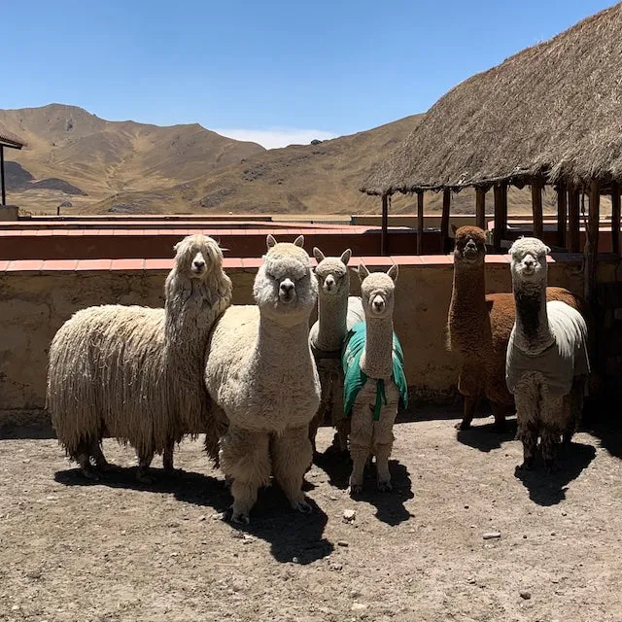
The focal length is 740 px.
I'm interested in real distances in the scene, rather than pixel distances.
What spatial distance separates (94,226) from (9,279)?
7193 mm

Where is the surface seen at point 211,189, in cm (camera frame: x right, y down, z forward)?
(-778, -953, 5819)

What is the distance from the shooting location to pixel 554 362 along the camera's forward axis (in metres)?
5.04

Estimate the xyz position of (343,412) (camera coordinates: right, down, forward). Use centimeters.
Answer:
(23, 72, 525)

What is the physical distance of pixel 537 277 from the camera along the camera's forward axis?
16.1 ft

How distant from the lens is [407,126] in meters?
69.9

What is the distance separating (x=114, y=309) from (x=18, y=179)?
76.8m

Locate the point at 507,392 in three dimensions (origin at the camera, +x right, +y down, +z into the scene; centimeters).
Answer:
(155, 64, 586)

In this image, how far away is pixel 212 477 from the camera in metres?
5.17

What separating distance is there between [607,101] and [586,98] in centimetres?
71

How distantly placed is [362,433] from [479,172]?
236 inches

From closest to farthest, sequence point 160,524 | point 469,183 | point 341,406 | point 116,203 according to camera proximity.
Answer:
1. point 160,524
2. point 341,406
3. point 469,183
4. point 116,203

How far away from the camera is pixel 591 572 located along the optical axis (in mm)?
3787

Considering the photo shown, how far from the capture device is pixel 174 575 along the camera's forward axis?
369 cm

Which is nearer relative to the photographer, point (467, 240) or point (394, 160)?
point (467, 240)

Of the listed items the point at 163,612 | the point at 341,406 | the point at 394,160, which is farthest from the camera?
the point at 394,160

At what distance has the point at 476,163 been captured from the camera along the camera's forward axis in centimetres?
1008

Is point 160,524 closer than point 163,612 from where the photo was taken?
No

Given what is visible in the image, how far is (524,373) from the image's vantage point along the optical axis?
5.12m

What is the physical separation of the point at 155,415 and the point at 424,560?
6.34 feet

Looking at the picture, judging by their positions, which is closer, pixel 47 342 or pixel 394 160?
pixel 47 342

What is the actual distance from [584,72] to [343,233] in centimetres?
391

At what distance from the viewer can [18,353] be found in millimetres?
6070
